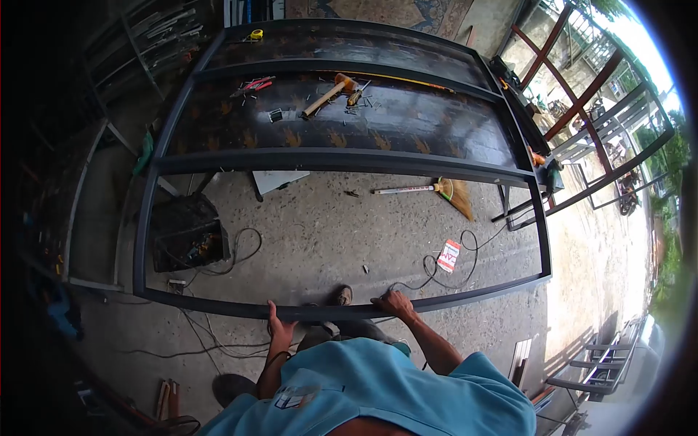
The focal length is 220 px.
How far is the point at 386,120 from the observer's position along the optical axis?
843mm

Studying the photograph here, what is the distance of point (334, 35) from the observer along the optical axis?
3.374 feet

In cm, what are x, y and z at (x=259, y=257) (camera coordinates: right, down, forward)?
(-62.5, 27.3, 132.3)

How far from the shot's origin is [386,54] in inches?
40.15

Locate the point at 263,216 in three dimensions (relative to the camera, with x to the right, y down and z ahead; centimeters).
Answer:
(-62.0, 1.5, 140.4)

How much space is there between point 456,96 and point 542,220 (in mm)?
780

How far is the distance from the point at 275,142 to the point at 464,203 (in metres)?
1.470

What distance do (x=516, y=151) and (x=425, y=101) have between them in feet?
1.846

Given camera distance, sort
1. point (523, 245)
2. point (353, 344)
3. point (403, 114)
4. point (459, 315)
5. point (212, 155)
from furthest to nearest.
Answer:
1. point (523, 245)
2. point (459, 315)
3. point (403, 114)
4. point (212, 155)
5. point (353, 344)

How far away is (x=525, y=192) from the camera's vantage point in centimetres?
179.3

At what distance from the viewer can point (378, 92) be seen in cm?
89.6

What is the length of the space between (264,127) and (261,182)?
760mm

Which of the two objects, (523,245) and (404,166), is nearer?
(404,166)

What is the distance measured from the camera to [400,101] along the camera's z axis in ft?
2.943

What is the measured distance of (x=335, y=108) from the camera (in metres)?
0.832

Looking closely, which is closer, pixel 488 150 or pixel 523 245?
pixel 488 150

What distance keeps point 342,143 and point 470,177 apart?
1.961 feet

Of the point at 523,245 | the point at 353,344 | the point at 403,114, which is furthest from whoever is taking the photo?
the point at 523,245

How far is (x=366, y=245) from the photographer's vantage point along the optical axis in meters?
1.451

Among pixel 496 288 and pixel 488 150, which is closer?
pixel 496 288

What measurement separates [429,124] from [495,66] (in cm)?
107.0

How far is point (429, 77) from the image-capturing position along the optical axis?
39.07 inches

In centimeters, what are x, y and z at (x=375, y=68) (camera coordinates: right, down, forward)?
(9.6, -73.8, 95.2)
